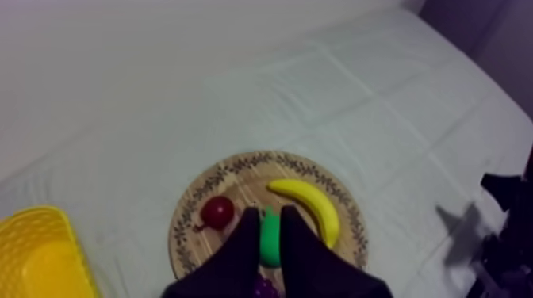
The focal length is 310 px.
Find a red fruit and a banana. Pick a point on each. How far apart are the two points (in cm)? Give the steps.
Red fruit: at (217, 212), depth ~ 45.6 cm
Banana: at (295, 189), depth ~ 50.8 cm
Offset across the image ~ 12.6 cm
Depth offset = 50.8 - 45.6 = 5.2 cm
Straight-line distance = sqrt(offset across the image**2 + depth offset**2) = sqrt(12.6**2 + 5.2**2) = 13.6 cm
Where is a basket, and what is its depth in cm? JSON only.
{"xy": [45, 273], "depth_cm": 38.9}
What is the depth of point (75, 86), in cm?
45.8
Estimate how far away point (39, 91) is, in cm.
40.6
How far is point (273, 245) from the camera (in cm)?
43.2
